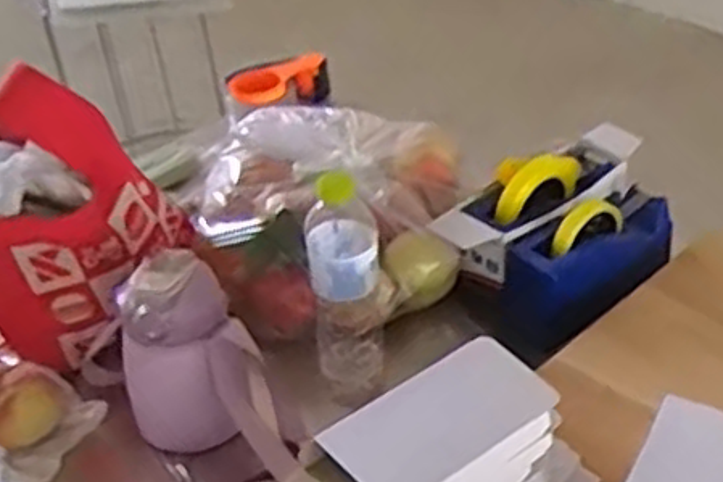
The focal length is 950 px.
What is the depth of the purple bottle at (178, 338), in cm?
86.9
